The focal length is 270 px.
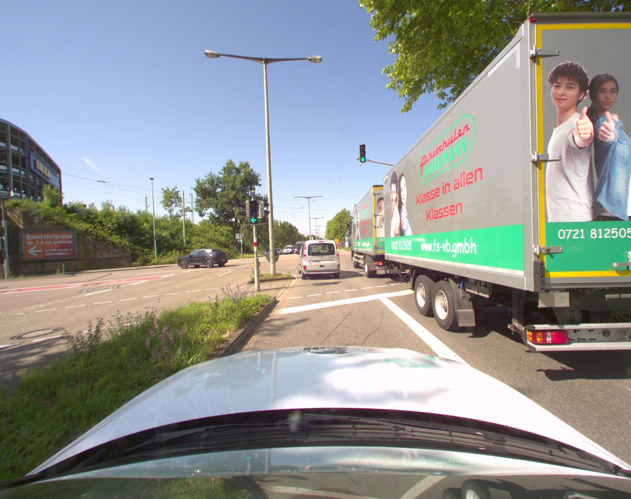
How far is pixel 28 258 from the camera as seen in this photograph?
86.5 feet

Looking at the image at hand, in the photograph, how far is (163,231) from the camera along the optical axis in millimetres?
35598

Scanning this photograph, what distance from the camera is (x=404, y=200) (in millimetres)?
6408

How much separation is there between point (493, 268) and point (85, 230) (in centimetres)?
3684

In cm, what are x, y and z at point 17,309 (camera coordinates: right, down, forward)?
(-982, 195, 925)

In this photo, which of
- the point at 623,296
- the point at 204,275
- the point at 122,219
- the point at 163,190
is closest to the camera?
the point at 623,296

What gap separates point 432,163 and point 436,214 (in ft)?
3.05

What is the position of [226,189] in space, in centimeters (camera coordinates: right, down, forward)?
(-1888, -1279, 5823)

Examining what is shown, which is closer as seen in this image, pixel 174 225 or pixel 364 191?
pixel 364 191

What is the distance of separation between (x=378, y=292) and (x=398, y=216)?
8.33ft

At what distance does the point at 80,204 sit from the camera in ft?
105

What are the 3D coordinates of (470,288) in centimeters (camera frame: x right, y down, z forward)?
(237, 58, 410)

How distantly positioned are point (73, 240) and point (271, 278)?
2752cm

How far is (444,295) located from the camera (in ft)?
15.9

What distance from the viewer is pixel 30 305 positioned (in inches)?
389

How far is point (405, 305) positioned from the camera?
6.66 metres

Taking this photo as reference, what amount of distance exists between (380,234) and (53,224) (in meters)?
33.3

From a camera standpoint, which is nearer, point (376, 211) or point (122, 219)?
point (376, 211)

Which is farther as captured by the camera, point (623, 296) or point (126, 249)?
point (126, 249)

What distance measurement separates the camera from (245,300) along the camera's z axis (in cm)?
623

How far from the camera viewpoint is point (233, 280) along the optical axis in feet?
44.2

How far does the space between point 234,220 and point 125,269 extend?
1366 inches

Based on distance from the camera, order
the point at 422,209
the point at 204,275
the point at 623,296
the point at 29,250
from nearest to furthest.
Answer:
1. the point at 623,296
2. the point at 422,209
3. the point at 204,275
4. the point at 29,250
